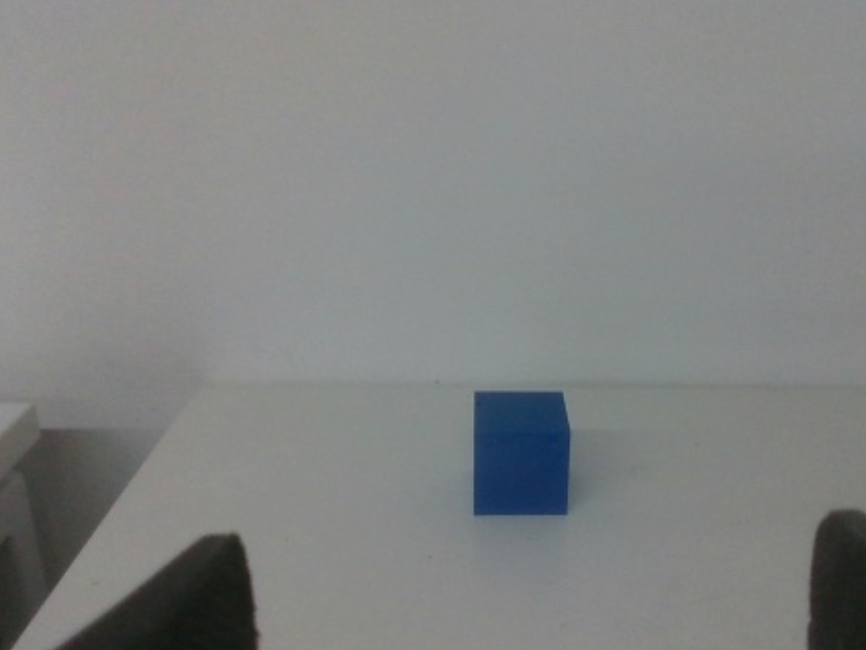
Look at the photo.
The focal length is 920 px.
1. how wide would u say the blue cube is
1.9 inches
